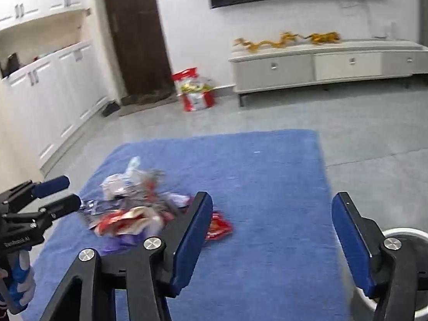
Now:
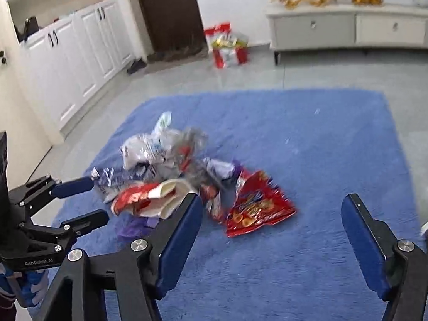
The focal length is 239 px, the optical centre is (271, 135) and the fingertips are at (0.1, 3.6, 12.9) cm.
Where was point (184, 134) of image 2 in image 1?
[149, 174]
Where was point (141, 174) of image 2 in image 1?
[117, 204]
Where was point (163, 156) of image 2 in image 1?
[134, 190]
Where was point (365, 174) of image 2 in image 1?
[292, 201]
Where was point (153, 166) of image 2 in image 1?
[127, 198]
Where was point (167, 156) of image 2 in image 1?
[137, 190]
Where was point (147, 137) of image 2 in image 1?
[122, 176]
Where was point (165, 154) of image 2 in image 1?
[136, 189]
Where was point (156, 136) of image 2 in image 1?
[128, 176]
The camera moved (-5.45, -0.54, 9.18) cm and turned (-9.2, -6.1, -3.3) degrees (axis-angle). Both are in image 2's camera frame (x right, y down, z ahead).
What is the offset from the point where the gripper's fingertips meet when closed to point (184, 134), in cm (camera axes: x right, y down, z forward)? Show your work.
In image 1: (149, 174)
Lens distortion: too large to triangulate
Depth by eye ≈ 29.8 cm
Right of the camera ≈ -11.5 cm
Down from the camera ≈ -0.2 cm
From the fingertips = (right, down, depth) - fingertips = (-11.5, -0.2, 29.8) - (0.1, 3.6, 12.9) = (-11.6, -3.8, 16.9) cm
Between the fingers? no
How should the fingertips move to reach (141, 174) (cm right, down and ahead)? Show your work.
In image 1: (117, 204)
Lens distortion: too large to triangulate
Depth by eye ≈ 29.8 cm
Right of the camera ≈ -18.5 cm
Down from the camera ≈ 5.5 cm
From the fingertips = (right, down, depth) - fingertips = (-18.5, 5.5, 29.8) - (0.1, 3.6, 12.9) = (-18.6, 1.9, 16.9) cm
Between the fingers? no
